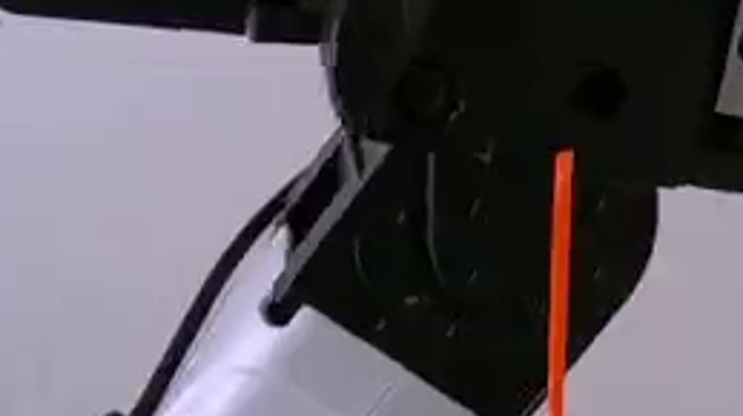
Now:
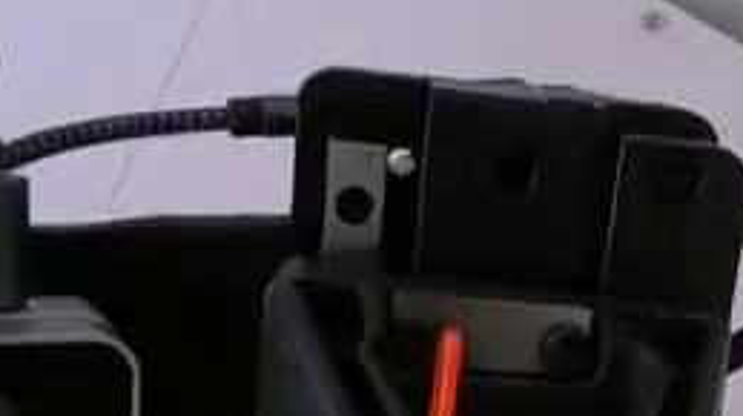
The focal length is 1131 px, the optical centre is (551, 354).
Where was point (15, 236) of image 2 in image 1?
moved
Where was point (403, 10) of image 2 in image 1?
out of view
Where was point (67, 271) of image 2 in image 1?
moved
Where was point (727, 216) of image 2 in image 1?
moved
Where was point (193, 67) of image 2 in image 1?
out of view
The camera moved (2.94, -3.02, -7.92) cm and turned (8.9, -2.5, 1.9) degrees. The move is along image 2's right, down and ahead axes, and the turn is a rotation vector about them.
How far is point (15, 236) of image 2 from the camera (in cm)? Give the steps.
In image 1: it moved, so can't triangulate
Depth ≈ 15.9 cm
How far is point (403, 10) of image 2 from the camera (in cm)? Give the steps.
In image 1: out of view, so can't triangulate
Depth ≈ 83.2 cm
